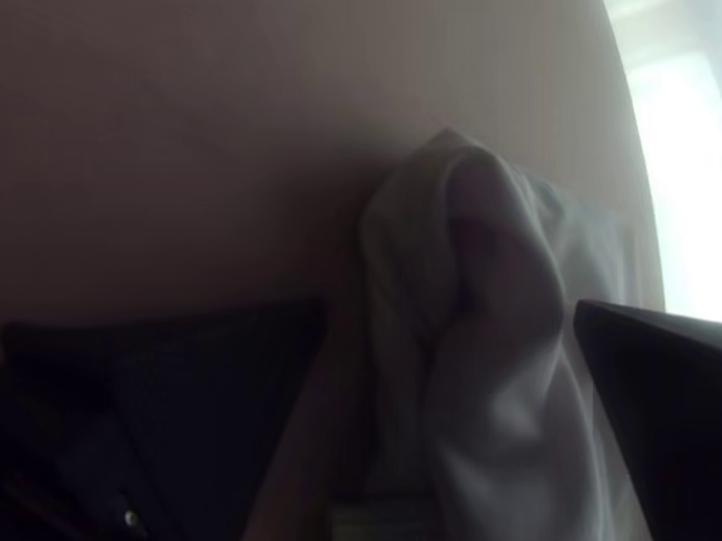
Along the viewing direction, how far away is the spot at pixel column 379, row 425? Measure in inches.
Roughly 4.6 inches from the viewpoint.

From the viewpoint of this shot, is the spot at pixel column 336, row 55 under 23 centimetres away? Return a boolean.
True

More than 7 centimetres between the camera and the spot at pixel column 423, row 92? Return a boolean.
True

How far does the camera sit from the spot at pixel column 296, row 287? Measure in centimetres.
The camera is 11.6 centimetres from the spot at pixel column 296, row 287.

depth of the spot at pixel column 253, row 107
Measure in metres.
Roughly 0.110 metres from the viewpoint.

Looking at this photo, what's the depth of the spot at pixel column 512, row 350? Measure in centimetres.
Depth: 10.3 centimetres.

